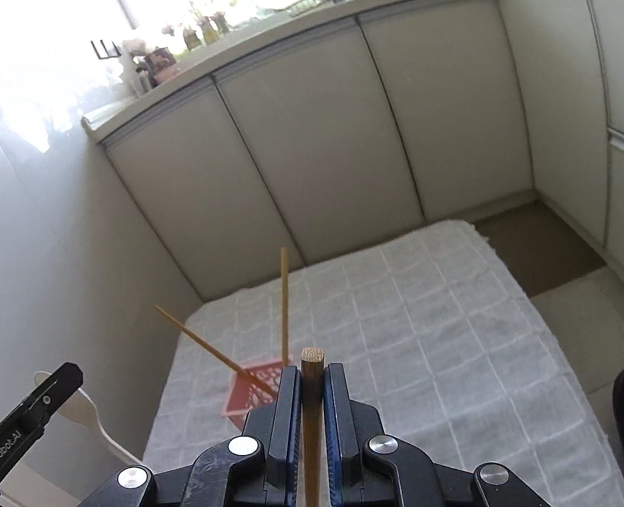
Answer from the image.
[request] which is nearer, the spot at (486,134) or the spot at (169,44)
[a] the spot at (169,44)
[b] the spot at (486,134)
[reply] b
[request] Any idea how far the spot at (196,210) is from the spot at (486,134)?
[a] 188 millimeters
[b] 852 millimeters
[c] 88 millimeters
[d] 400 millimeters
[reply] b
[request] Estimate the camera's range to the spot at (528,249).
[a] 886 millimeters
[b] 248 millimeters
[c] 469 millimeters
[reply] a
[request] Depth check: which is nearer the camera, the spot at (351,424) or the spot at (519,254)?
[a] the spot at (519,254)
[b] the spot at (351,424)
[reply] b
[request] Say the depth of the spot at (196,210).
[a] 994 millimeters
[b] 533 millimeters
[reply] a
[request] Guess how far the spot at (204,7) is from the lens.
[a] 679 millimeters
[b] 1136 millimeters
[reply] b
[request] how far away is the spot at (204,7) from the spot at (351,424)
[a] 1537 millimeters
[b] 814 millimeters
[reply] a
